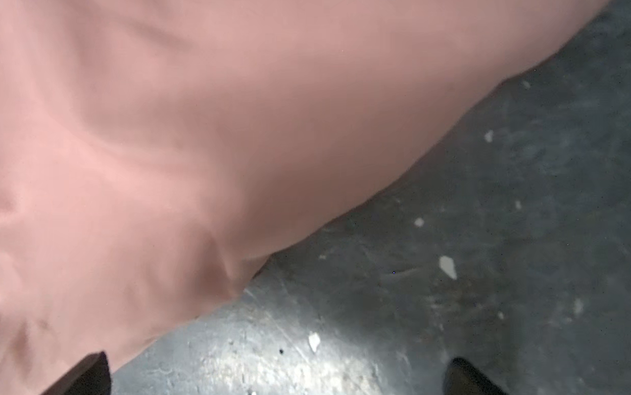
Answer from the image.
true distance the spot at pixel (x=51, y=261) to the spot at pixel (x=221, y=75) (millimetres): 101
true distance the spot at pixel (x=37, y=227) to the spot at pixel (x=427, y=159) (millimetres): 149
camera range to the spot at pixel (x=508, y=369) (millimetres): 110
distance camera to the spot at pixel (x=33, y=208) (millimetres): 126
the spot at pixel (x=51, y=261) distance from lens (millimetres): 131
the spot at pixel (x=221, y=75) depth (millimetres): 110
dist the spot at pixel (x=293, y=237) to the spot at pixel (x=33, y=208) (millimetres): 105
